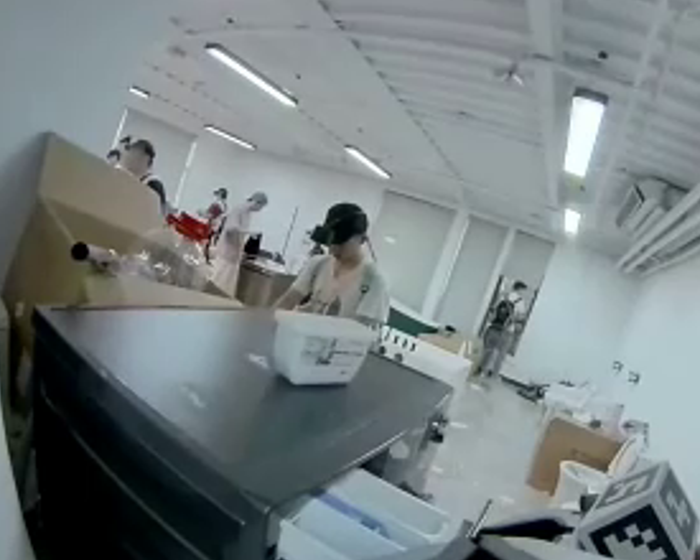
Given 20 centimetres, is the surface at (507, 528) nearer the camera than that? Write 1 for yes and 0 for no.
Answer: 0
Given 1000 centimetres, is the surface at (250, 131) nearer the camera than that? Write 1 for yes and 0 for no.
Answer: 1
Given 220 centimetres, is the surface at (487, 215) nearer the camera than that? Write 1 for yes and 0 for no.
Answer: 0
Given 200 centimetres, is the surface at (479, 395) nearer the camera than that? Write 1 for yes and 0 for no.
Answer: 0
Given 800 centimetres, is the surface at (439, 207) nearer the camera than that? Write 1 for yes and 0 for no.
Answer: 1
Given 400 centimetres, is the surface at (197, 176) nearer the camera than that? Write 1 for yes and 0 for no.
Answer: 0
